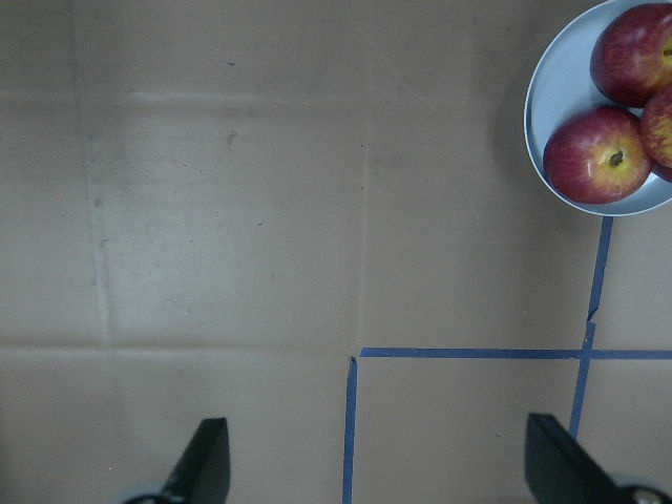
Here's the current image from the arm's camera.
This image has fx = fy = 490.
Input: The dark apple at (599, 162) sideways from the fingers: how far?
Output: Right: 18.8 cm.
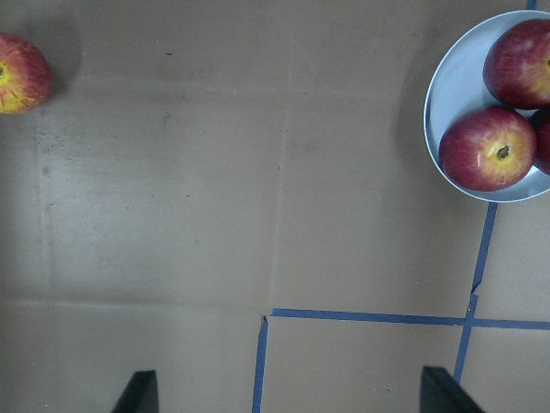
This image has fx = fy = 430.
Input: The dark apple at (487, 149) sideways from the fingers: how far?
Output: Right: 19.2 cm.
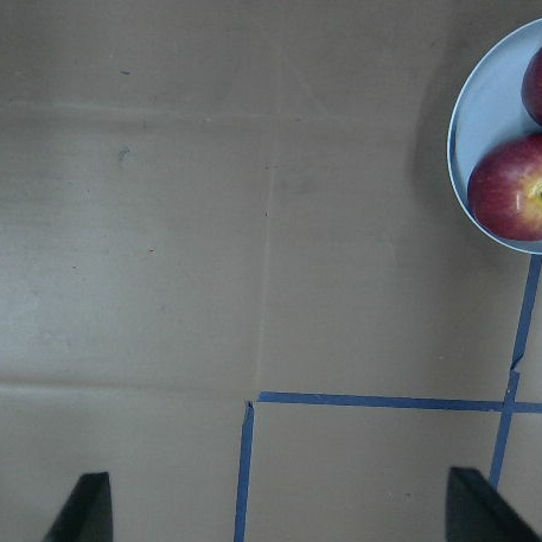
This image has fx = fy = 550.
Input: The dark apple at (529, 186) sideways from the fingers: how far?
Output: Right: 19.2 cm.
